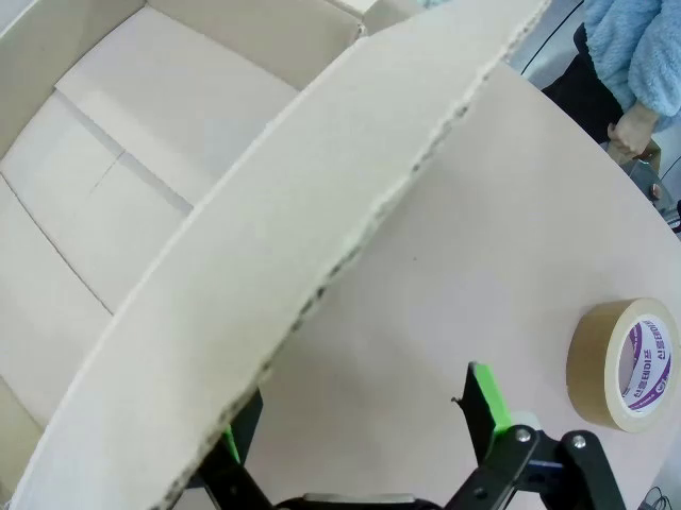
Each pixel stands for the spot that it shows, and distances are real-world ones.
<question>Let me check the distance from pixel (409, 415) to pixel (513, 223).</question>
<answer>Roughly 0.169 m.</answer>
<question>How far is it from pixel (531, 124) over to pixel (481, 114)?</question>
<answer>Roughly 0.053 m.</answer>
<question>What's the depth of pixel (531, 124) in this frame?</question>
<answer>Roughly 0.302 m.</answer>
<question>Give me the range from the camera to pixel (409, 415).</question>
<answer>Roughly 0.249 m.</answer>
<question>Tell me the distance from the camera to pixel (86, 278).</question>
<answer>Roughly 0.239 m.</answer>
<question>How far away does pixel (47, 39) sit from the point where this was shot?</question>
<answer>Roughly 0.213 m.</answer>
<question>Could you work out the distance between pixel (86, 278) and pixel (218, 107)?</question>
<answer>Roughly 0.167 m.</answer>
